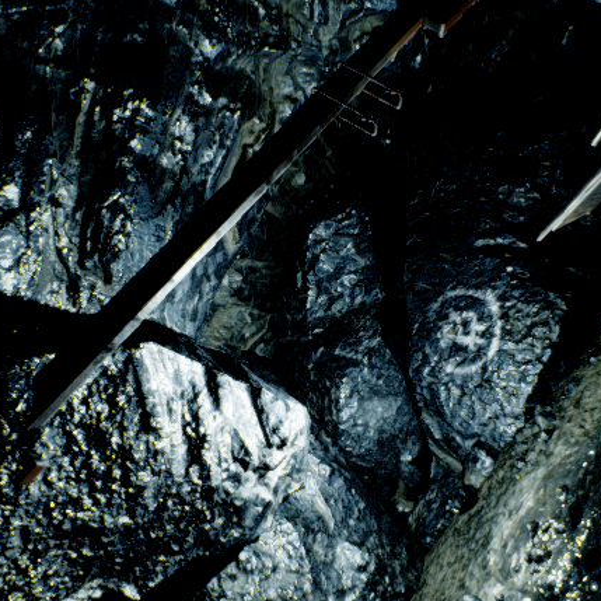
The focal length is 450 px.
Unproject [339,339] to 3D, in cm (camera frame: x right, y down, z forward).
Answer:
(87, 89, 980)

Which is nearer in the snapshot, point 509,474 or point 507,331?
point 509,474

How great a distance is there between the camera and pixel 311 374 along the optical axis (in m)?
9.77

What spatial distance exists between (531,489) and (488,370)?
2928 millimetres

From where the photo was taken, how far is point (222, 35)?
15.8ft

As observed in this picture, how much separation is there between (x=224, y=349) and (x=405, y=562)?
5.19 meters

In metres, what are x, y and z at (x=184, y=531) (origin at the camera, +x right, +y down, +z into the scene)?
(-1.02, 2.05, 3.85)

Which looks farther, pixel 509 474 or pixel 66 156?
pixel 509 474

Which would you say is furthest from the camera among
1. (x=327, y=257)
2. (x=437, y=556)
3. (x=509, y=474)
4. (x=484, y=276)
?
(x=327, y=257)

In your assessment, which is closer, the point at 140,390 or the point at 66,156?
the point at 140,390

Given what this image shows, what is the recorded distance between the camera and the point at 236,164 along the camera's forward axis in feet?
21.0

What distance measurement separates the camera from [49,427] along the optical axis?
277cm

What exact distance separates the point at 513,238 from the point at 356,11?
17.9ft

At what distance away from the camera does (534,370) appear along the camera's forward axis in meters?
8.11

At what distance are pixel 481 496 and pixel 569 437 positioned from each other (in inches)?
92.2

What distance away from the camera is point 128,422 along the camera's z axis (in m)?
3.32

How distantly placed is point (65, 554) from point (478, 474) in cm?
752

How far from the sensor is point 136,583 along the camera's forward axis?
3.36 meters

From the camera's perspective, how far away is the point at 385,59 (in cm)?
376

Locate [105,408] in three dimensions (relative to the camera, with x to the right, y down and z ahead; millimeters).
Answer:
(-1378, 775, 3181)

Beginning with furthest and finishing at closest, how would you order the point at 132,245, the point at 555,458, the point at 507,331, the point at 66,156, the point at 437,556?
the point at 507,331
the point at 437,556
the point at 555,458
the point at 132,245
the point at 66,156

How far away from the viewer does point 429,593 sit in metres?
6.87

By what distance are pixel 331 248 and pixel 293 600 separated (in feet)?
22.0
